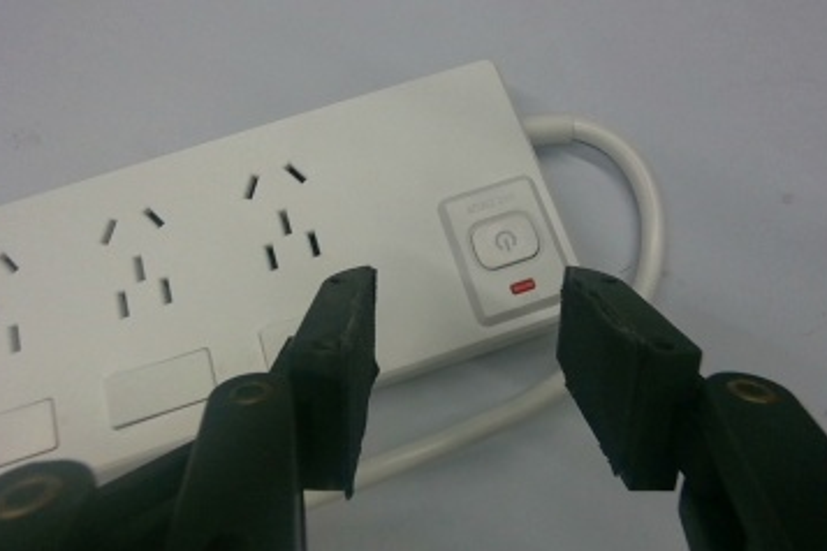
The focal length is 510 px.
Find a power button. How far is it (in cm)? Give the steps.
Position in the image: (503, 234)
Edges: (474, 249), (533, 231)
Size in pixels = √((533 − 474)² + (249 − 231)²) = 62 px
Actual size ≈ 1.7 cm
Depth = focal length × actual size / size in pixels = 510 × 1.7 / 62 = 14.0 cm
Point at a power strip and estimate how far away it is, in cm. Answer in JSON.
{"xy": [126, 285], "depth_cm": 14.2}
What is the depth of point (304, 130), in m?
0.153
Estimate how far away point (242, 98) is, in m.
0.183
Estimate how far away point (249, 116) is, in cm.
18.1
